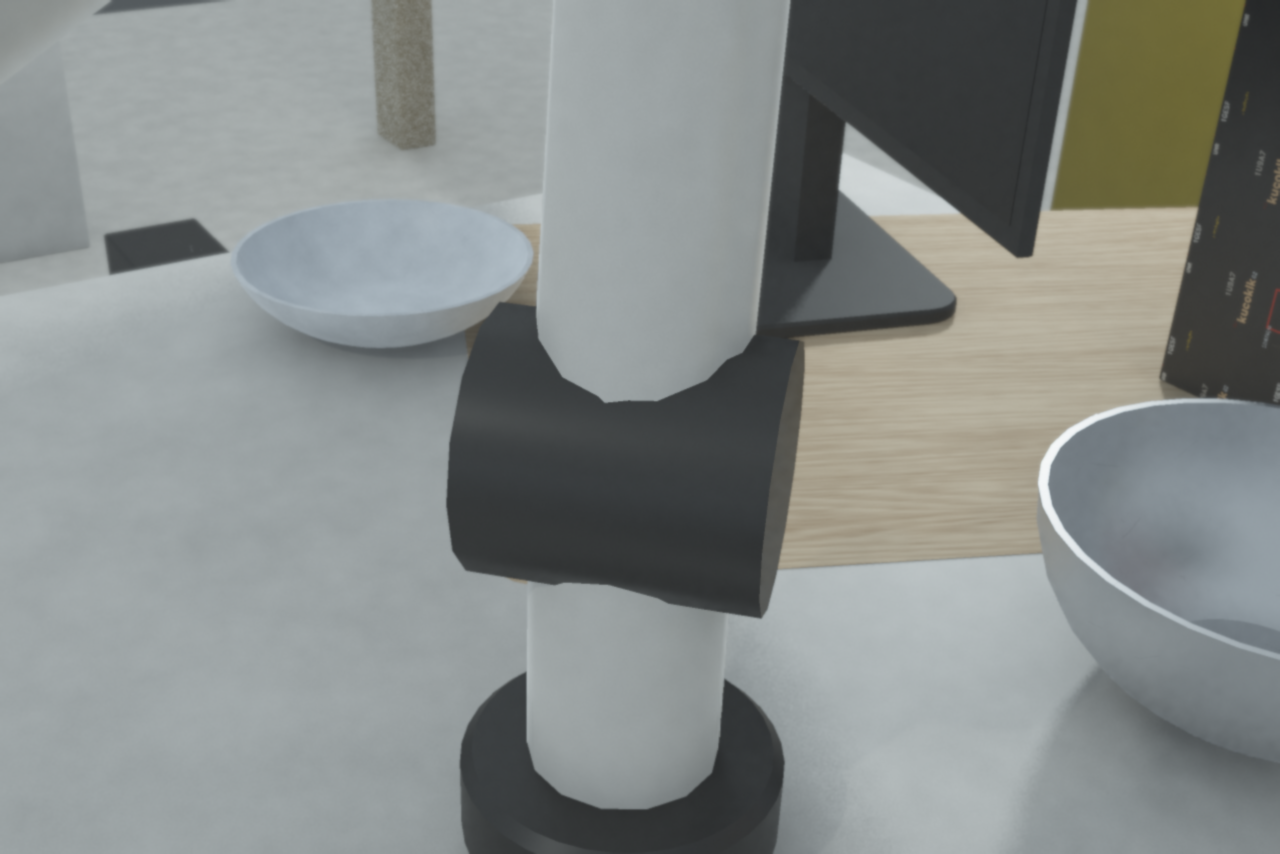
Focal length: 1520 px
i need the depth for the spot at (808,299)
[cm]
=> 88 centimeters from the camera.
I need to know which is nearer the camera, the bowl @ (382,270) or the monitor @ (932,117).
=> Pretty sure it's the monitor.
Depth estimate for the spot at (717,464), please. [cm]
=> About 40 centimeters from the camera.
Farther one, the spot at (1257,482) or the spot at (39,737)?
=> The spot at (1257,482) is more distant.
Depth comparison between the spot at (842,187) and the spot at (264,123): which is farther?
=> The spot at (264,123) is farther.
